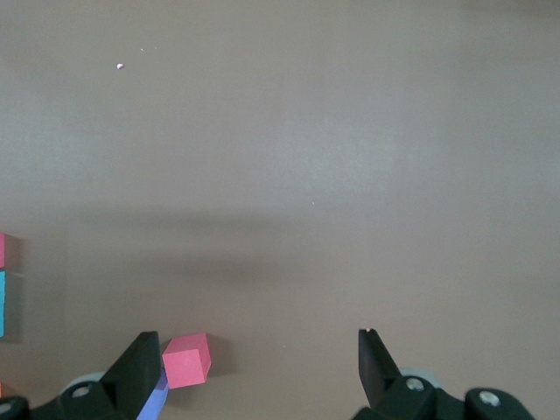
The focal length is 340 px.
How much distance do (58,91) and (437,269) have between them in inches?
28.02

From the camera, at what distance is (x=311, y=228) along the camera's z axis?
579 mm

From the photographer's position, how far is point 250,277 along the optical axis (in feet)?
1.92

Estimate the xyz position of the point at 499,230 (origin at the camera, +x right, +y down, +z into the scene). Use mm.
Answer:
(374, 33, 578)

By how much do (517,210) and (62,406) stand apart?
2.201 ft

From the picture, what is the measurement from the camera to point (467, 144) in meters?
0.57

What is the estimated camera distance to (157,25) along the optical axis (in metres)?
0.55

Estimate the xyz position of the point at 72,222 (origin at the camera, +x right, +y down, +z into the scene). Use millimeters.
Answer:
(-362, 19, 580)

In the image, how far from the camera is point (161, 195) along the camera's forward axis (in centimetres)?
57.6

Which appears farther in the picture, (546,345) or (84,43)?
(546,345)

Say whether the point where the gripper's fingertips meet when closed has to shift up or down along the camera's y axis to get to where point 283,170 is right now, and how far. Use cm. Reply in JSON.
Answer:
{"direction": "up", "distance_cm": 12.9}

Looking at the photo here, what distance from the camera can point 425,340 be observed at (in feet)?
1.95

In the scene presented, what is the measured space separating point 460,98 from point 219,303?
537 mm

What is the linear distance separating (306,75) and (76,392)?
54.6 cm

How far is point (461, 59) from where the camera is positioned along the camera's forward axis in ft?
1.82

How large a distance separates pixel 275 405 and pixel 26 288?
0.49 m

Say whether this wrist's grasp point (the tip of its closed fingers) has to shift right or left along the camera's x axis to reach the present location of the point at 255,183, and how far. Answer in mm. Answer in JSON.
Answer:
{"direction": "left", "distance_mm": 33}

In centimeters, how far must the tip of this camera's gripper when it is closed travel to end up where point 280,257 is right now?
42.0

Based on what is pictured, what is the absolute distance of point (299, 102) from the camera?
22.13 inches

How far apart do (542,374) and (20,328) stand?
3.059ft

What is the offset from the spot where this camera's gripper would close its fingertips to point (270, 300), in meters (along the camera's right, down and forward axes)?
(-0.009, 0.095, 0.426)

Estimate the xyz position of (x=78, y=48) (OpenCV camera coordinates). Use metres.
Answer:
(-0.338, -0.270, 0.556)

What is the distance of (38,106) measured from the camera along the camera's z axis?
56.4 centimetres
